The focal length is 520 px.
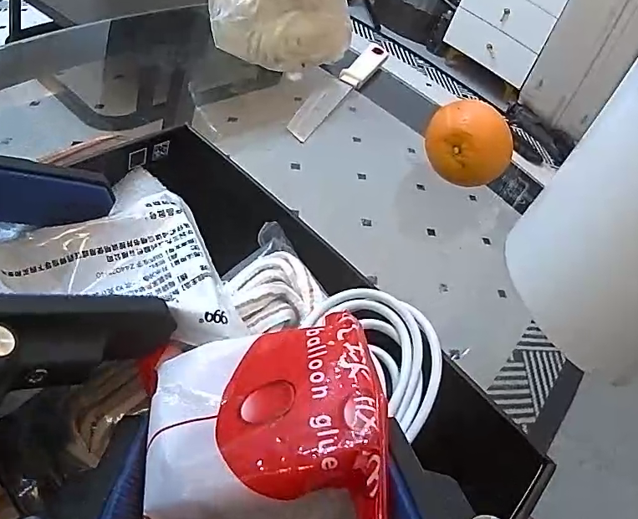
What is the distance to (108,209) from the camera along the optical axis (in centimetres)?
14.1

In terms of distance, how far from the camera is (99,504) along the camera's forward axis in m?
0.08

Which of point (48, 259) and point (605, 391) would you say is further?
point (605, 391)

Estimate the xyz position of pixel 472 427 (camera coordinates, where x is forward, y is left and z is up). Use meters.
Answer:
(0.151, -0.049, -0.052)

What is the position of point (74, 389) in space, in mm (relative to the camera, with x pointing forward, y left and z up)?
(123, 65, -34)

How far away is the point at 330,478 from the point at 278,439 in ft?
0.04

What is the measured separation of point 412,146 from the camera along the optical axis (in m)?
0.39

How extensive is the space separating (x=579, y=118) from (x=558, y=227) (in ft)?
5.10

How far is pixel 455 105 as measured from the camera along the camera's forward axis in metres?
0.35

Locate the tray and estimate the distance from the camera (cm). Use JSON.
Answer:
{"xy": [480, 420], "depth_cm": 14.9}

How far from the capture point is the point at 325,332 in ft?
0.37

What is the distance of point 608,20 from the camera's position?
1.34 m

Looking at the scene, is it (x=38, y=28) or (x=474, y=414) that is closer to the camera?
(x=474, y=414)

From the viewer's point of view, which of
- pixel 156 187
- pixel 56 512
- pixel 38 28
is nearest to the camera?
pixel 56 512

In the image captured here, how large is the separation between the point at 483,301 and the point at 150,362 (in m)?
0.23

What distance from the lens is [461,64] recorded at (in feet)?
6.02

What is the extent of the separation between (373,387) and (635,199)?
22.0 cm

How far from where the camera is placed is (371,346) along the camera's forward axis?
14.4 cm

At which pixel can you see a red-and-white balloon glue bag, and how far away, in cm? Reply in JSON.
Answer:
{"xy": [277, 444], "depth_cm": 9.2}
